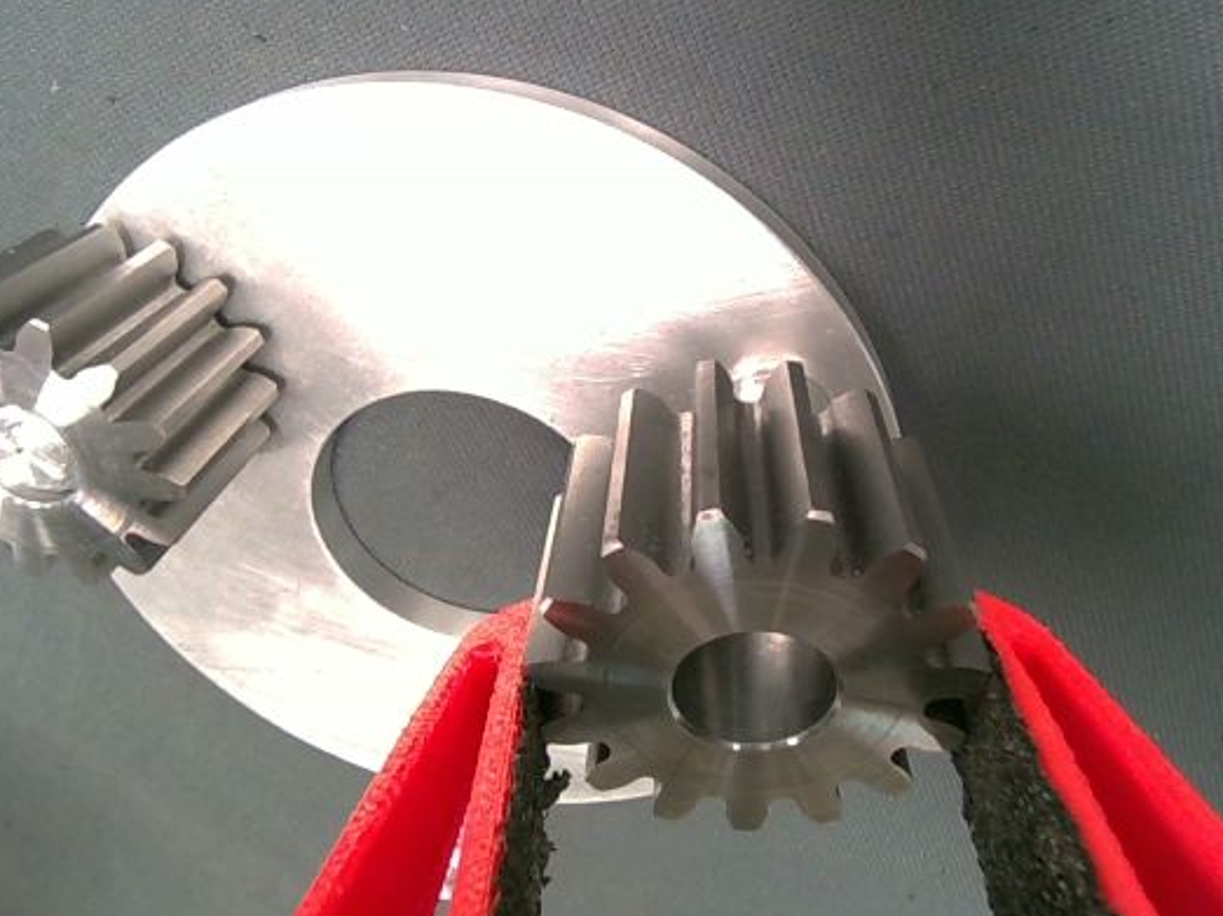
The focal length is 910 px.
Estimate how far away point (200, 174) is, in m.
0.122
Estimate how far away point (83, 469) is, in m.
0.113
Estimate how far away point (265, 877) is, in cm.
21.9
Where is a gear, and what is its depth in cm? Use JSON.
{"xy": [87, 406], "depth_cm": 10.9}
